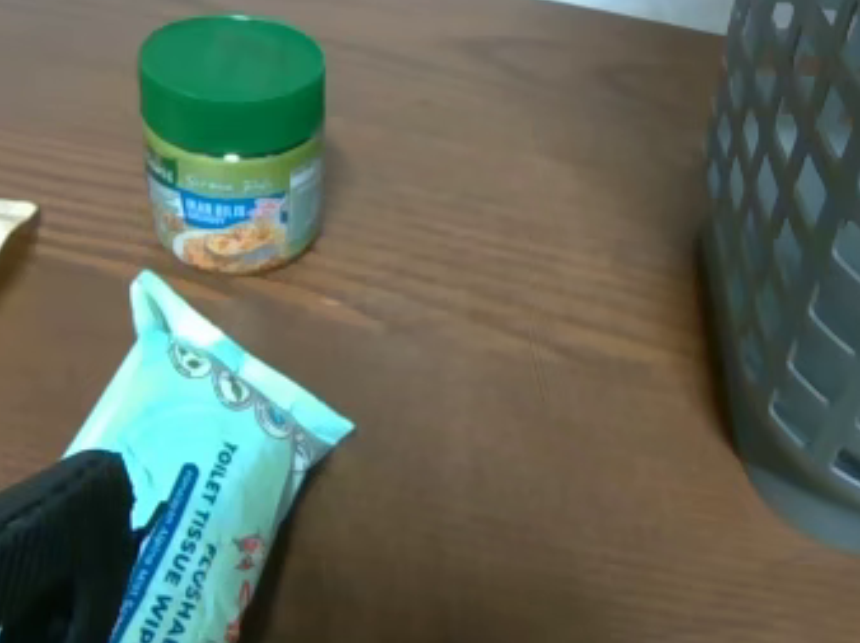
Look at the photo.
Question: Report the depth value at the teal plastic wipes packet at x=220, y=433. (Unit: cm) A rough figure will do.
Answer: Looks like 22 cm.

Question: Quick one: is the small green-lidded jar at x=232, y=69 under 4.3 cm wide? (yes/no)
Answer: no

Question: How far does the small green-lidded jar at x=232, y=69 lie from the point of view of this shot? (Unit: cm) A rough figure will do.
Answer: 30 cm, roughly.

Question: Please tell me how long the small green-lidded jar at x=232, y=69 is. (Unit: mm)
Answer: 100 mm or so.

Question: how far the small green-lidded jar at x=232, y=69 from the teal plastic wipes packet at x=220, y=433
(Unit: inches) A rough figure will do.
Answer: Looks like 5 in.

